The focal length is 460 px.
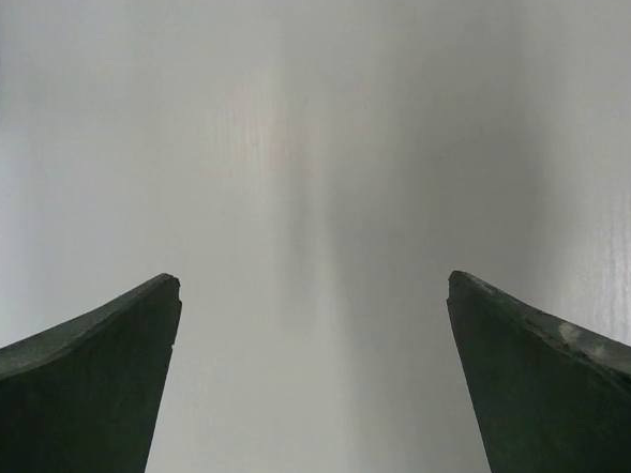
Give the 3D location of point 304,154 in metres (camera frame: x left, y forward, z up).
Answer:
(0.007, 0.285, 0.051)

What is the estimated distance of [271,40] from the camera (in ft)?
0.96

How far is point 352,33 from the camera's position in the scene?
0.873ft

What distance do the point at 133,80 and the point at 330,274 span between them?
22.3 cm

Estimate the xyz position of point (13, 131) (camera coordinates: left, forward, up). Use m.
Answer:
(0.291, 0.438, 0.102)

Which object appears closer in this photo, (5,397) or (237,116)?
(5,397)

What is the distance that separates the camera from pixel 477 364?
123mm

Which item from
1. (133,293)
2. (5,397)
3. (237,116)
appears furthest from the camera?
(237,116)

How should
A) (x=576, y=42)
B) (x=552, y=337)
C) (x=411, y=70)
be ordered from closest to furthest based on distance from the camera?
(x=552, y=337) < (x=576, y=42) < (x=411, y=70)

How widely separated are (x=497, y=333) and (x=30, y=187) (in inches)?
17.70

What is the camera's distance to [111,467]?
3.92 inches

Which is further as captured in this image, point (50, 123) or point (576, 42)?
point (50, 123)

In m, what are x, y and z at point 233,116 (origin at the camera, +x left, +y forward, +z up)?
(0.056, 0.310, 0.082)

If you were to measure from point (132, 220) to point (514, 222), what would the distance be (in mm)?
277

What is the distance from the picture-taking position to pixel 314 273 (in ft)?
0.94

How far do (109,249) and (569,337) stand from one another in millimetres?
359

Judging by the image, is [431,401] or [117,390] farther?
[431,401]

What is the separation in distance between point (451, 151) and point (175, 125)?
7.92 inches

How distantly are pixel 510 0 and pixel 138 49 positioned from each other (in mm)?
267

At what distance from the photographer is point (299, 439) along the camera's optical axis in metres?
0.30

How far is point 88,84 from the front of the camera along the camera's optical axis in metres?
0.38

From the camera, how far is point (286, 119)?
29.0 centimetres

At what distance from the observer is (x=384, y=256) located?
10.33 inches
